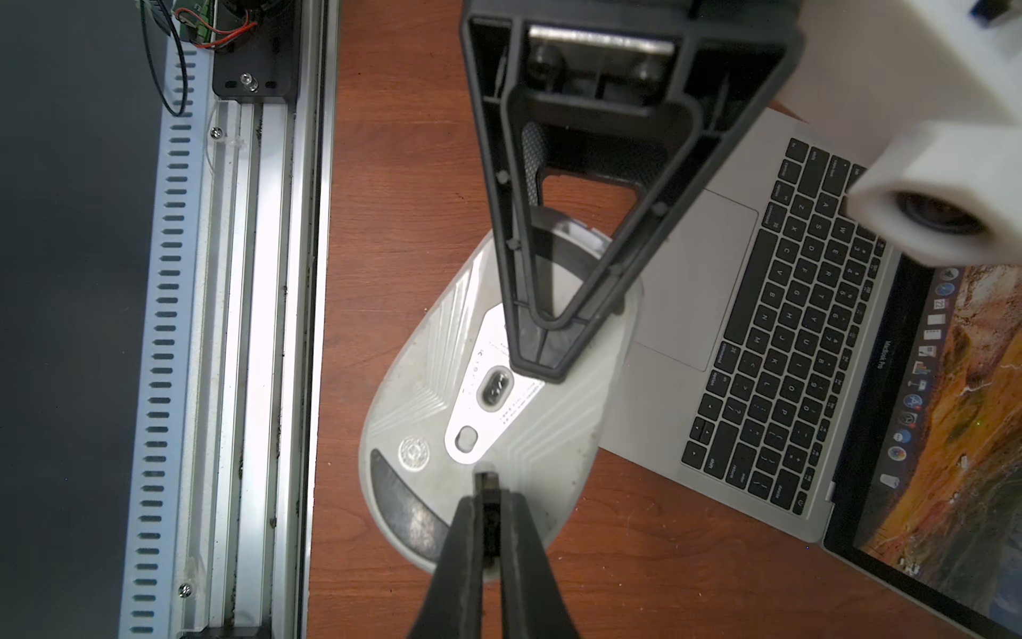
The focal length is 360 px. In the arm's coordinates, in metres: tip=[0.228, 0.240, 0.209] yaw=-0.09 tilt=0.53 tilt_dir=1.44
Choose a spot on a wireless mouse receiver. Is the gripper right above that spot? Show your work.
Wireless mouse receiver: at (487, 484)
Going straight down, the gripper lands at: (490, 397)
Offset right in the image ≈ -0.003 m
Offset up in the image ≈ 0.009 m, ignoring height (the point only appears below the landing spot because of the viewpoint)
Image right, in the arm's axes = (cos(yaw), sin(yaw)) = (cos(-0.09), sin(-0.09)) = (0.996, -0.090)
Image up, in the arm's axes = (-sin(yaw), cos(yaw)) = (0.090, 0.996)
Move = offset right * image right + offset up * image up = -0.003 * (0.996, -0.090) + 0.009 * (0.090, 0.996) = (-0.002, 0.009) m
Goal = tip + move = (0.228, 0.240) + (-0.002, 0.009) = (0.226, 0.249) m
Length of the move = sqrt((-0.002)^2 + 0.009^2) = 0.009 m
Lined up (within 0.02 m)? 0.009 < 0.02, so yes
